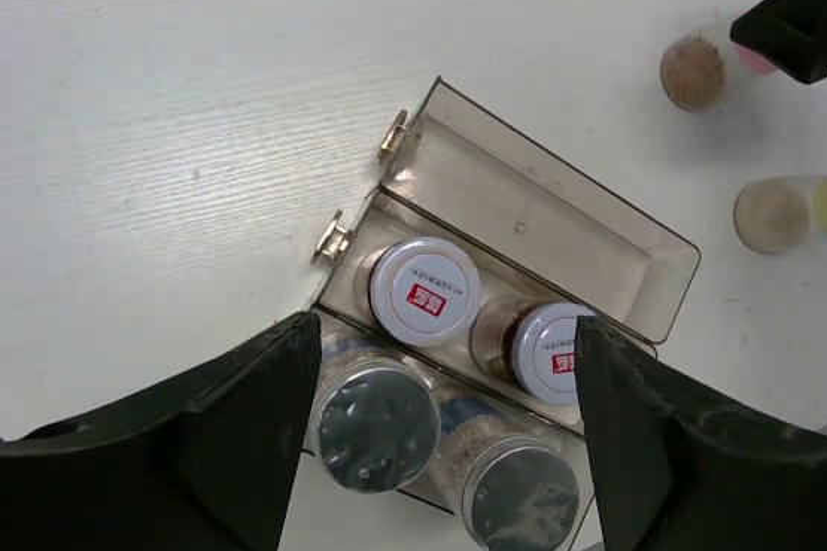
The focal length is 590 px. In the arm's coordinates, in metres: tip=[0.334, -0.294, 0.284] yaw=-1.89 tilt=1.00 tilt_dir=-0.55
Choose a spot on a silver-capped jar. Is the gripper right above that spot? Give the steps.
Silver-capped jar: at (376, 419)
Where the gripper would land: (343, 315)
Gap right in the image ≈ 0.004 m
Gap up in the image ≈ -0.045 m
Image right, in the arm's axes = (cos(yaw), sin(yaw)) = (cos(-1.89), sin(-1.89)) = (-0.314, -0.949)
Image up, in the arm's axes = (-sin(yaw), cos(yaw)) = (0.949, -0.314)
Move = gap right × image right + gap up × image up = 0.004 × (-0.314, -0.949) + (-0.045) × (0.949, -0.314) = (-0.044, 0.010) m
Target = tip + move = (0.334, -0.294) + (-0.044, 0.010) = (0.290, -0.284) m
Distance to move = √((-0.044)² + 0.010²) = 0.045 m
Lined up (within 0.02 m)? 0.045 ≥ 0.02, so no
